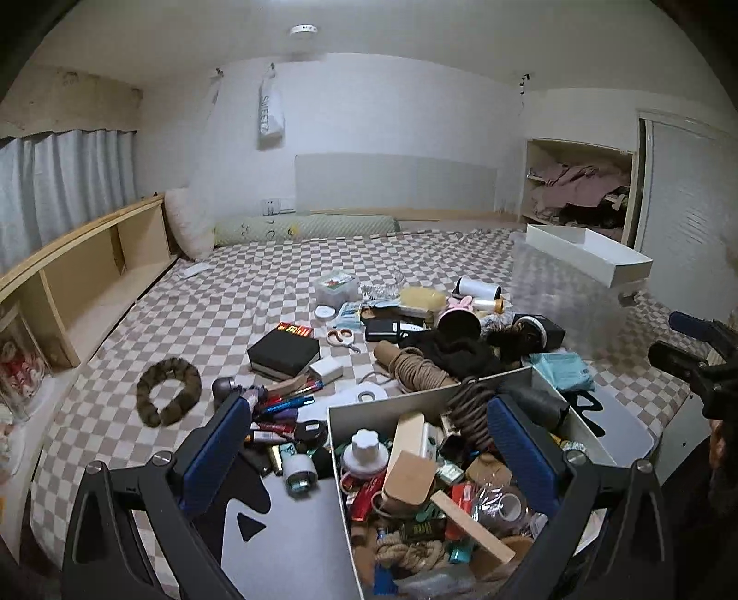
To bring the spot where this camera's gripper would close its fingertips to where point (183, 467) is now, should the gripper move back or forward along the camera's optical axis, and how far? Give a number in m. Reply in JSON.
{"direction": "back", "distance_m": 0.067}

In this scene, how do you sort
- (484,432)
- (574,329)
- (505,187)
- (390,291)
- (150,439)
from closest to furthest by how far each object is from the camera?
1. (484,432)
2. (150,439)
3. (574,329)
4. (390,291)
5. (505,187)

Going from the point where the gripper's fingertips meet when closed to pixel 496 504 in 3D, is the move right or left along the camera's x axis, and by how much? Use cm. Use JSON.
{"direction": "right", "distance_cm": 11.4}

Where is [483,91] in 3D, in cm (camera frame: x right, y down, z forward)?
(63.2, -120.9, 107.3)

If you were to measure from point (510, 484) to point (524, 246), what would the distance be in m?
0.570

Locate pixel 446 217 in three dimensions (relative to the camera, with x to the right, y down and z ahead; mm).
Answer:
(435, -531, 1424)

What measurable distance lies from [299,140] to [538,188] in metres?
1.338

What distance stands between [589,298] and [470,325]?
0.267 m

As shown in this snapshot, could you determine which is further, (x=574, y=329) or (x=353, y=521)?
(x=574, y=329)

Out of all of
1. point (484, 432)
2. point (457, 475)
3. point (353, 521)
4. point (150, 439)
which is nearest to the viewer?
point (353, 521)

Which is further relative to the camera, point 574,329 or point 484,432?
point 574,329

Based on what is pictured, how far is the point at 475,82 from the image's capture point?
1.041 meters

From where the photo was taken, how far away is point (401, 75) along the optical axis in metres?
0.982

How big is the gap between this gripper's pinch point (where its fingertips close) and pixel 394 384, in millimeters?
358

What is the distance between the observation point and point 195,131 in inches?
36.24

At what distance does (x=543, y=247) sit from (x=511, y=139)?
1222mm

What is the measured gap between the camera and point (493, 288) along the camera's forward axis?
690mm

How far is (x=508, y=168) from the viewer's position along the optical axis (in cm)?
134.2

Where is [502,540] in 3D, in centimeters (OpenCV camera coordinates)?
(11.7, 19.4, 16.5)

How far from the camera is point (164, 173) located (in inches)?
38.28

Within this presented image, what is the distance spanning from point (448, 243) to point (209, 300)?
957mm

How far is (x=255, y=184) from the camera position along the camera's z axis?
3.730 feet

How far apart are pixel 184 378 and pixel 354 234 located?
3.149 feet

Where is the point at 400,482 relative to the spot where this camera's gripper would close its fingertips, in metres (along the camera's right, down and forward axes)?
(0.030, 0.113, 0.088)

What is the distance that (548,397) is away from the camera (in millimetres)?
276

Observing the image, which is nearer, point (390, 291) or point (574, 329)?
point (574, 329)

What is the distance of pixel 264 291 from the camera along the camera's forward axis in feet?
2.558
